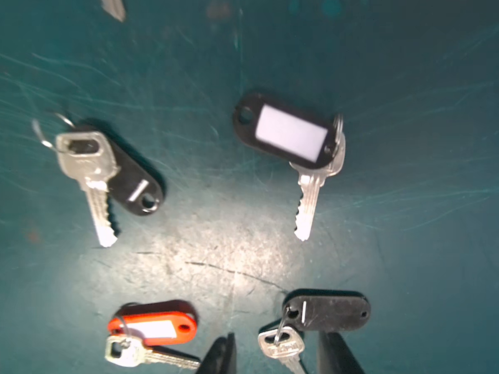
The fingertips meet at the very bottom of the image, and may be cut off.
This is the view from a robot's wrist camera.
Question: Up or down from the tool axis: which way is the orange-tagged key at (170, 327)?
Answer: Down

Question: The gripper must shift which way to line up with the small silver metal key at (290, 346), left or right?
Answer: Right

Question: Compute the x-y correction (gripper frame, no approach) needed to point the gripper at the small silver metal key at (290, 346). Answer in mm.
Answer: 11 mm to the right, 53 mm down

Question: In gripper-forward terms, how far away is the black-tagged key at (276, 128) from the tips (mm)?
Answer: 65 mm

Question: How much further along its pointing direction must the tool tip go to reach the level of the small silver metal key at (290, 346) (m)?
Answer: 0.048 m

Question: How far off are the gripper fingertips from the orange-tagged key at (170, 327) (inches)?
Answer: 3.2 in

